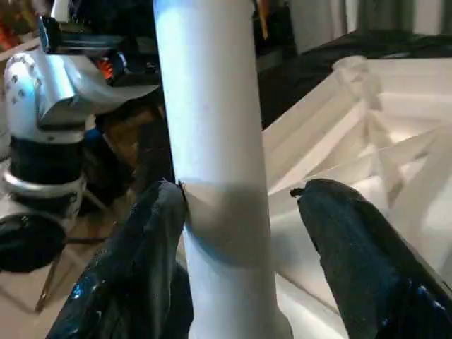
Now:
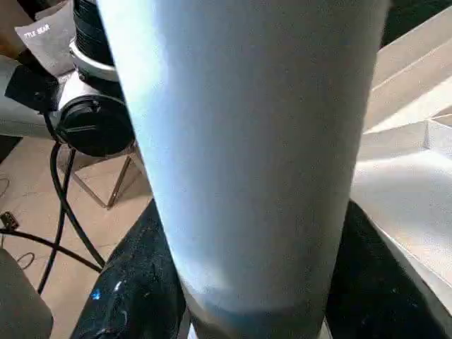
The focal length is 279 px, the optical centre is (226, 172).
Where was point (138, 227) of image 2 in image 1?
on the gripper
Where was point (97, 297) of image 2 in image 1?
on the gripper
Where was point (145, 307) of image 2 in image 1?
on the gripper
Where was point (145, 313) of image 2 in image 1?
on the gripper
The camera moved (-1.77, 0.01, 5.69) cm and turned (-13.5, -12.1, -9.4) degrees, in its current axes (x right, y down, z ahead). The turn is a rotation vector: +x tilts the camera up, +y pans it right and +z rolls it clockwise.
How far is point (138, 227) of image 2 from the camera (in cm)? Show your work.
In image 1: it moves with the camera, so can't triangulate
Depth ≈ 7.4 cm
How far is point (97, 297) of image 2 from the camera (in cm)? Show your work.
In image 1: it moves with the camera, so can't triangulate
Depth ≈ 6.0 cm
